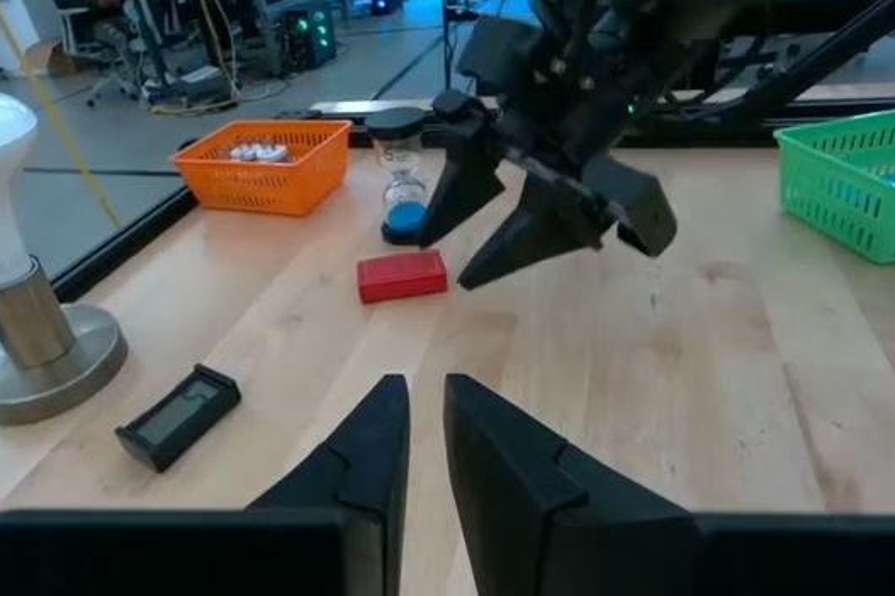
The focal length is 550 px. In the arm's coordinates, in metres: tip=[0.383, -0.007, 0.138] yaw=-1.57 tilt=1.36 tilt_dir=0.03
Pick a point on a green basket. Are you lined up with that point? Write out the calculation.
Green basket: pixel (831, 160)
Spot straight below the gripper: below the picture
Error right in the picture ≈ 0.276 m
Error up in the picture ≈ 0.258 m
Picture right, in the arm's axes = (cos(yaw), sin(yaw)) = (cos(-1.57), sin(-1.57)) = (0.001, -1.000)
Picture up, in the arm's axes = (-sin(yaw), cos(yaw)) = (1.000, 0.001)
Move = error right × picture right + error up × picture up = 0.276 × (0.001, -1.000) + 0.258 × (1.000, 0.001) = (0.258, -0.276) m
Target = tip + move = (0.383, -0.007) + (0.258, -0.276) = (0.641, -0.283) m
Length of the move = √(0.258² + (-0.276)²) = 0.378 m
Lined up (within 0.02 m)? 0.378 ≥ 0.02, so no
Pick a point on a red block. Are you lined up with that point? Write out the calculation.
Red block: pixel (396, 275)
Spot straight below the gripper: below the picture
Error right in the picture ≈ -0.006 m
Error up in the picture ≈ 0.247 m
Picture right, in the arm's axes = (cos(yaw), sin(yaw)) = (cos(-1.57), sin(-1.57)) = (0.001, -1.000)
Picture up, in the arm's axes = (-sin(yaw), cos(yaw)) = (1.000, 0.001)
Move = error right × picture right + error up × picture up = -0.006 × (0.001, -1.000) + 0.247 × (1.000, 0.001) = (0.247, 0.006) m
Target = tip + move = (0.383, -0.007) + (0.247, 0.006) = (0.630, -0.001) m
Length of the move = √(0.247² + 0.006²) = 0.247 m
Lined up (within 0.02 m)? 0.247 ≥ 0.02, so no
